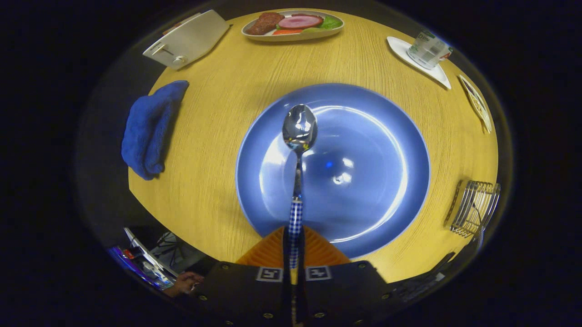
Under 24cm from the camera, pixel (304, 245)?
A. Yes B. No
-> A. Yes
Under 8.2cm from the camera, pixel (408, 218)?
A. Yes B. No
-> B. No
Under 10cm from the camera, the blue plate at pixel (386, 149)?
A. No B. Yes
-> A. No
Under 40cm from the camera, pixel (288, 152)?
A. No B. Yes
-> B. Yes
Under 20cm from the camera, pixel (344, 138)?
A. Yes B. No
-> A. Yes
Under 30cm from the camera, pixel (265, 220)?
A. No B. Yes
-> B. Yes
